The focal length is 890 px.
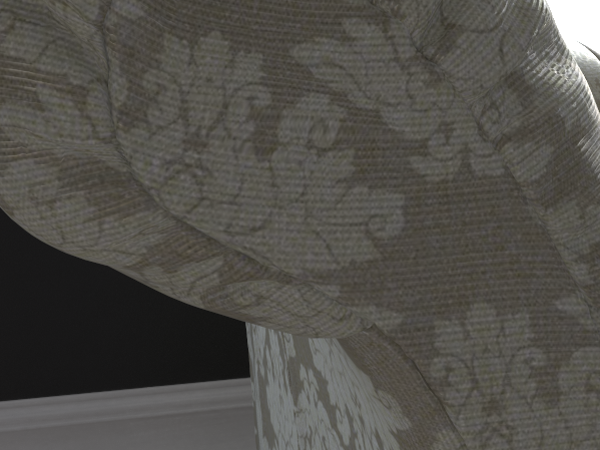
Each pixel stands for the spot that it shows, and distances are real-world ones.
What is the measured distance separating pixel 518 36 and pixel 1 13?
21 cm

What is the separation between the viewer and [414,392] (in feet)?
1.26

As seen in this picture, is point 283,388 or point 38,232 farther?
point 283,388

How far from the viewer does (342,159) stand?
0.37 metres

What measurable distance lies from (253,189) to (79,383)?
5.62 feet

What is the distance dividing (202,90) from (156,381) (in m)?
1.72

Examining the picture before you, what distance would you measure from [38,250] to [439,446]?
65.8 inches

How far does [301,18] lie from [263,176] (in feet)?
0.22

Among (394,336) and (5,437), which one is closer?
(394,336)

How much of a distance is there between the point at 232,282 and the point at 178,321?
65.8 inches

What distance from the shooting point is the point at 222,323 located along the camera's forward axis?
6.68 ft

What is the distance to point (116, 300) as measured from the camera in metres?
1.98

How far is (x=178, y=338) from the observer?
6.61ft

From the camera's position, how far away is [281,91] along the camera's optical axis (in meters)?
0.36

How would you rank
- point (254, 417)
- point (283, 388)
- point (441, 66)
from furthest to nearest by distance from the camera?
point (254, 417) > point (283, 388) > point (441, 66)

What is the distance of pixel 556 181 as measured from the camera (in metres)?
0.39

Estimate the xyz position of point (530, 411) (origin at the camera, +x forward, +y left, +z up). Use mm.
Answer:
(388, -99, -80)

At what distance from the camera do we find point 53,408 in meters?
1.95

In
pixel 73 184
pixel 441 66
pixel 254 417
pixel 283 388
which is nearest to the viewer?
pixel 73 184

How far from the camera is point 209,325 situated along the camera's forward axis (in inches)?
79.8

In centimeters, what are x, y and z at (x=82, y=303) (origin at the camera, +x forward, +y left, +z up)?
(196, 48, -17)

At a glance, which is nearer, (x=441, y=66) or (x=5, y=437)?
(x=441, y=66)

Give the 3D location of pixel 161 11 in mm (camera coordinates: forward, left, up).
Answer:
(345, 54, 84)
